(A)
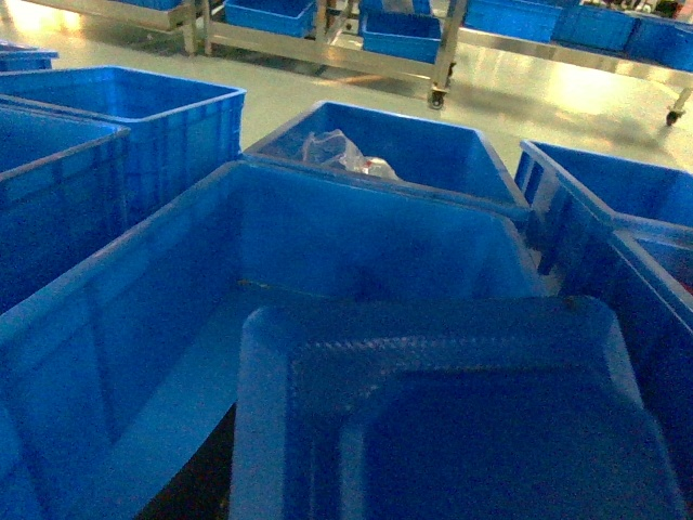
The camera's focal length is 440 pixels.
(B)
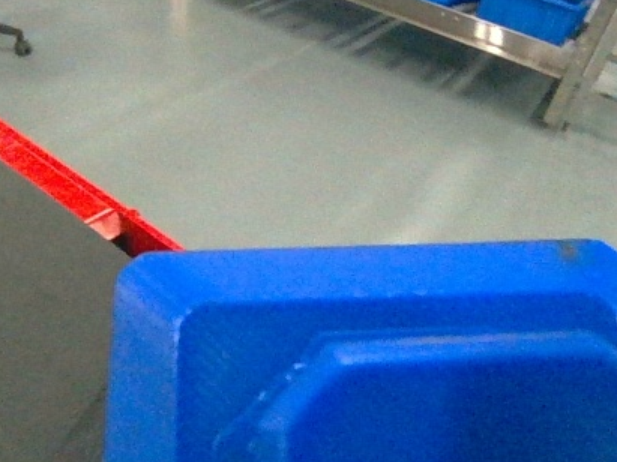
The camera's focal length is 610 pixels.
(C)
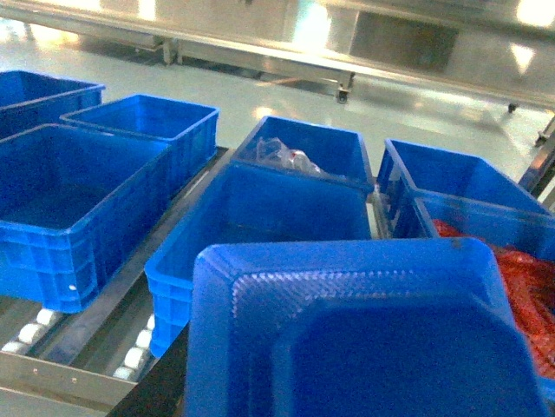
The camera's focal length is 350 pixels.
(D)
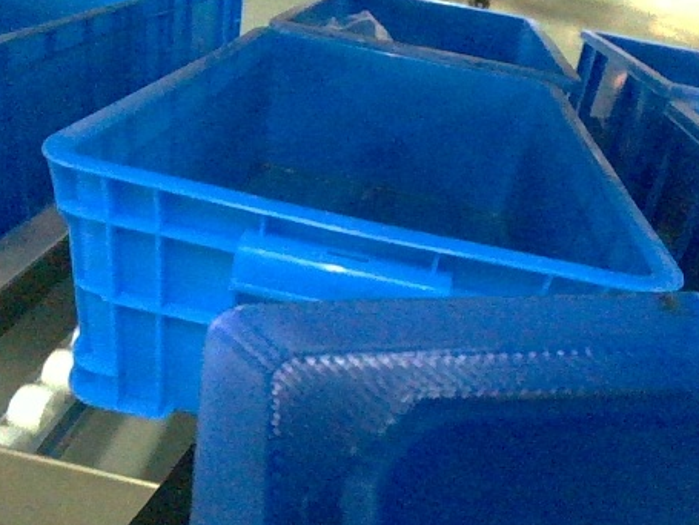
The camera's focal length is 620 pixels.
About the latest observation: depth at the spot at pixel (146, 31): 75.6 cm
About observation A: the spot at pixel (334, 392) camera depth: 12.5 cm
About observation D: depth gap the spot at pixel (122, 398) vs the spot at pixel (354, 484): 30.0 cm
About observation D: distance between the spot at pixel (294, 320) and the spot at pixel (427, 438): 2.8 cm
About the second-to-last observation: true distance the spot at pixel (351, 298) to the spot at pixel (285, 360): 2.1 cm
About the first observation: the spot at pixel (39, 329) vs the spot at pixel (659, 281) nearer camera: the spot at pixel (39, 329)
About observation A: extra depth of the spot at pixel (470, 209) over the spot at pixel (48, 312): 24.7 cm
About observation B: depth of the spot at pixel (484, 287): 8.1 cm
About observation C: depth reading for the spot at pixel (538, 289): 72.6 cm
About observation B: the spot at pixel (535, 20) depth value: 230.8 cm
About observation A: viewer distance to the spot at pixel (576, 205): 58.9 cm
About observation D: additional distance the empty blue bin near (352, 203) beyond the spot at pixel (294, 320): 58.0 cm
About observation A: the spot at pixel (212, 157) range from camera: 83.9 cm
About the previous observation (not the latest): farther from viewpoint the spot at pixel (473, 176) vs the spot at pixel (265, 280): the spot at pixel (473, 176)
